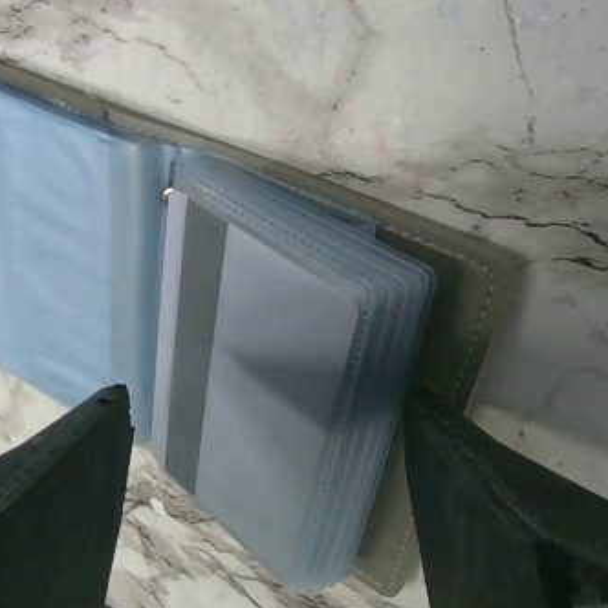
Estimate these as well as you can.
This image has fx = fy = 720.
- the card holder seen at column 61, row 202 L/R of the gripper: Left
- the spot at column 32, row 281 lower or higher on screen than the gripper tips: Higher
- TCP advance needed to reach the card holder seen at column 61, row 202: 5.6 cm
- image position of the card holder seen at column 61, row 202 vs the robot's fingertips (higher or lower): Higher
